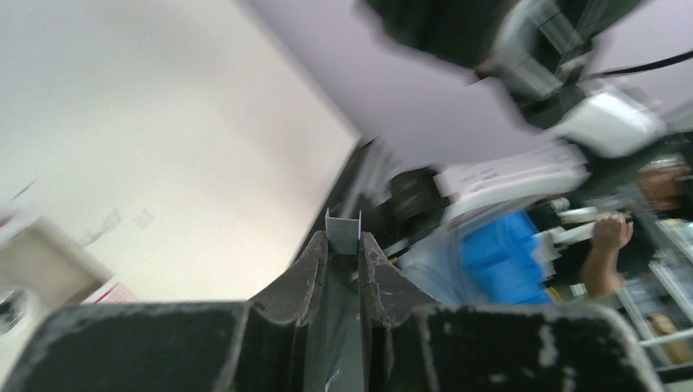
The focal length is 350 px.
The z-distance from the camera to pixel column 96, row 228 is twenty-seven centimetres.
The segment joining pixel column 597, row 171 and pixel column 68, row 65 has a length of sixty centimetres.
The picture puts pixel column 597, row 171 at a depth of forty-six centimetres.
Relative to the camera, pixel column 68, row 65 sits at a depth of thirty-one centimetres.
With pixel column 84, row 146 set to zero depth, pixel column 448, row 214 sits at seventeen centimetres.
Pixel column 472, row 65 appears at a camera distance of twenty centimetres.
